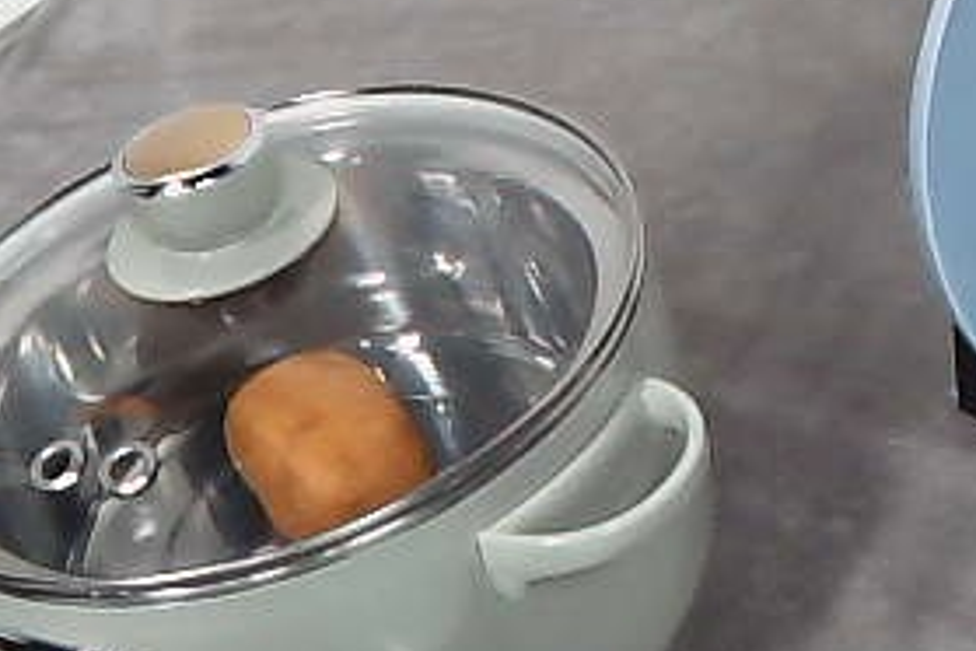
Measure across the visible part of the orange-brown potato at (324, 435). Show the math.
Physical size: about 5.4 cm
Edges: (247, 479), (394, 397)
Size in the image = sqrt((394 - 247)^2 + (479 - 397)^2) = 168 px
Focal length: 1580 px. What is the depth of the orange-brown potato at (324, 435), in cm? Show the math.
Distance = focal length * physical size / size in the image = 1580 * 5.4 / 168 = 50.8 cm
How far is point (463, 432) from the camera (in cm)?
56.1
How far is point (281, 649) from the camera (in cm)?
40.6
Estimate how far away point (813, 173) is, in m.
0.71
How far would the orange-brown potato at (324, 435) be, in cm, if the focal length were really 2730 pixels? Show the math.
Distance = focal length * physical size / size in the image = 2730 * 5.4 / 168 = 87.8 cm
